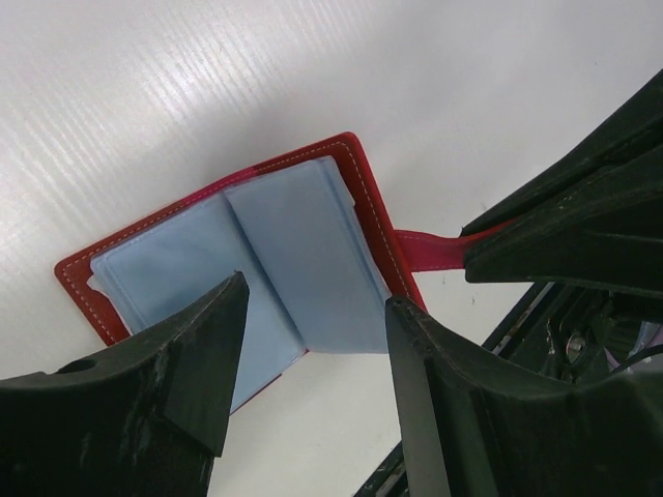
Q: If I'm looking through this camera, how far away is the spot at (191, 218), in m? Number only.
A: 0.18
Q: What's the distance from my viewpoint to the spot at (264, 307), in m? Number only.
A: 0.20
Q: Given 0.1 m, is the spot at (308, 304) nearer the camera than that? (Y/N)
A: N
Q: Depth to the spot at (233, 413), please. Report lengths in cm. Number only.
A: 21
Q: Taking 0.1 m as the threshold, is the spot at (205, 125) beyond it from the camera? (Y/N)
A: Y
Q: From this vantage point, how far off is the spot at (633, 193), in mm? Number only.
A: 98
